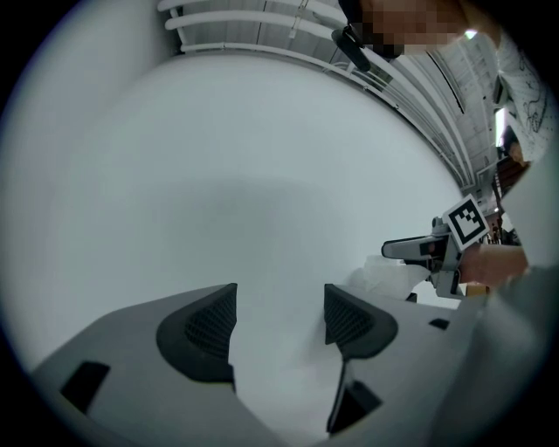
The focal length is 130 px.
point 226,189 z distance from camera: 23.8 centimetres
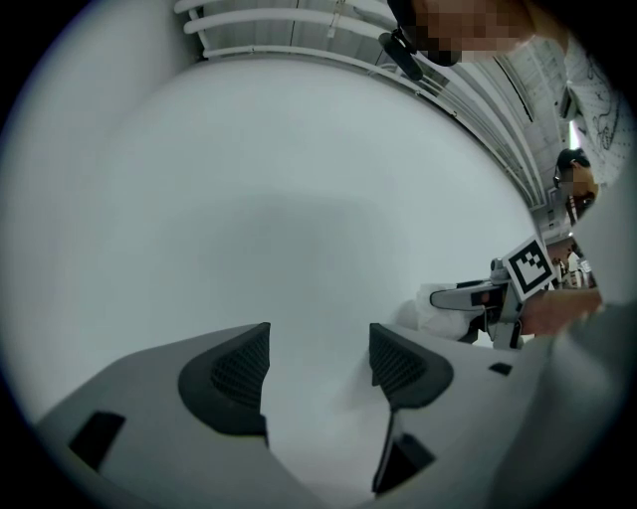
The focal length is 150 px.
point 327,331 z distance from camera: 21.0 centimetres
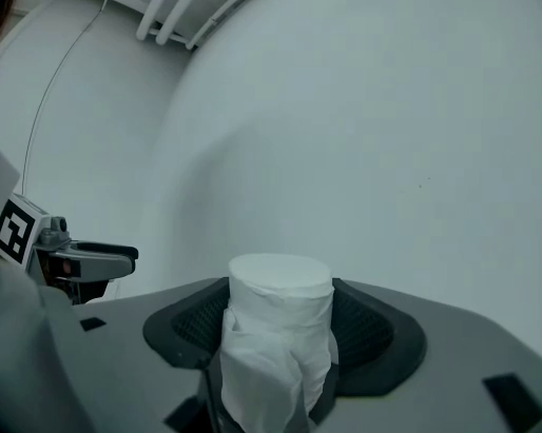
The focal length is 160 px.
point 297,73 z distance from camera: 17.2 centimetres
